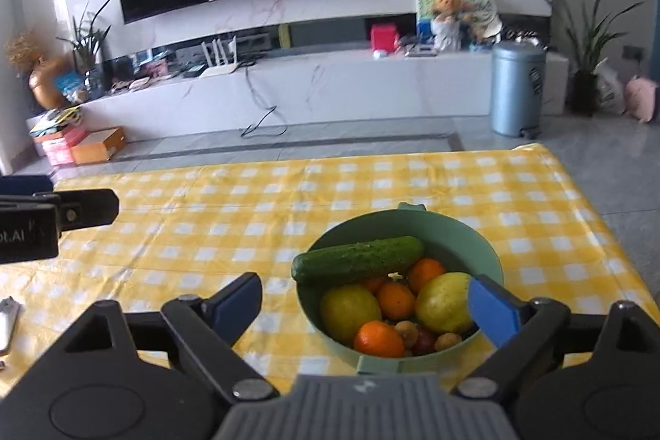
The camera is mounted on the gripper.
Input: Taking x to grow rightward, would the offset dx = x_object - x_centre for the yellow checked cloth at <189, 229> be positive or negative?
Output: negative
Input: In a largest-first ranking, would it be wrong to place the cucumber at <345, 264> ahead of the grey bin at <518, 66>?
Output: yes
